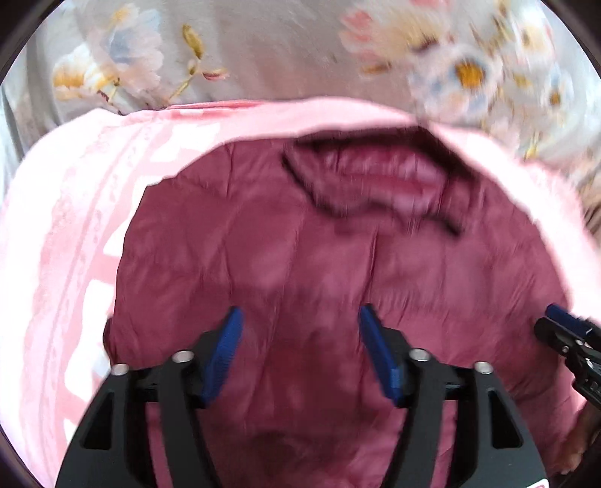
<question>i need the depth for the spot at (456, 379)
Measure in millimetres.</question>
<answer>60 millimetres.</answer>
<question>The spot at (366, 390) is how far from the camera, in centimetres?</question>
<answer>12.4 centimetres.</answer>
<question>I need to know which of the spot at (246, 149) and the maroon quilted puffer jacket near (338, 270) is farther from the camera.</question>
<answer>The spot at (246, 149).</answer>
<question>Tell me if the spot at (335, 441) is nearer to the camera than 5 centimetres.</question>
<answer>No.</answer>
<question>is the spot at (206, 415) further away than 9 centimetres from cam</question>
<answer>Yes.</answer>
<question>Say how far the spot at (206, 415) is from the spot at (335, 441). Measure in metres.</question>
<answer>0.082 metres.</answer>
